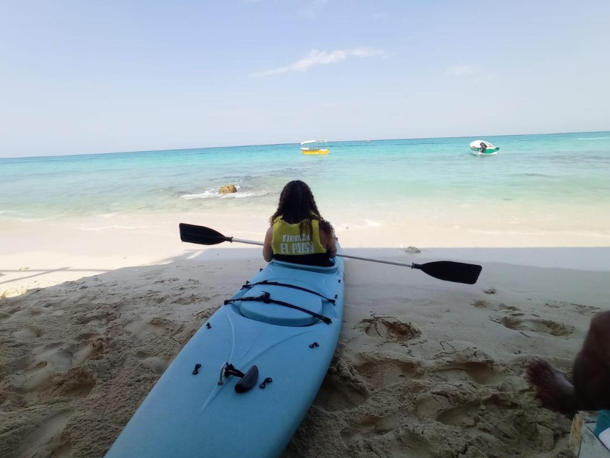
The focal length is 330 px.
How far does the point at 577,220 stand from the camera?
22.3 ft

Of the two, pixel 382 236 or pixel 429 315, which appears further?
pixel 382 236

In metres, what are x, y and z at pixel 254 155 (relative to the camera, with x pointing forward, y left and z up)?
(46.43, 7.18, 10.30)

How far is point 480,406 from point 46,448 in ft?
7.84

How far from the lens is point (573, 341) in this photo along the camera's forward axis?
2.61 m

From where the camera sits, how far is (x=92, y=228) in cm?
815

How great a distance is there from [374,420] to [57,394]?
6.58 feet

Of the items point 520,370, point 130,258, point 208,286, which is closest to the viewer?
point 520,370

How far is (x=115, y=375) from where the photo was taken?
234cm

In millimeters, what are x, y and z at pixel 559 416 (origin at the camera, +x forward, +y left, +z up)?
(1848, -1410, -1037)

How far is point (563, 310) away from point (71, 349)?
432 centimetres

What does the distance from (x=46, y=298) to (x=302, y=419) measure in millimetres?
3473

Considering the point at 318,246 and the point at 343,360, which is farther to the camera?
the point at 318,246

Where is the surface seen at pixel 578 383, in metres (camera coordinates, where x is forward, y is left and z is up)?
(1.55, -1.27, -0.72)

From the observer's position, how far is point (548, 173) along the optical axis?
13.8m

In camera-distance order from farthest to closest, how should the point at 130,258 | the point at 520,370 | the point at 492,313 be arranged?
the point at 130,258
the point at 492,313
the point at 520,370

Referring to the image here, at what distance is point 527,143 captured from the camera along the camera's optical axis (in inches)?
1666

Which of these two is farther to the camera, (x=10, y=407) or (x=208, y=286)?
(x=208, y=286)

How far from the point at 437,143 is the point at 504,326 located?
214 ft

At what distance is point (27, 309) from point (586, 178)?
1568 cm

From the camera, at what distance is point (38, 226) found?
8.64 meters

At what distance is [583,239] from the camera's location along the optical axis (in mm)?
5497

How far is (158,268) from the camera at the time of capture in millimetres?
4872
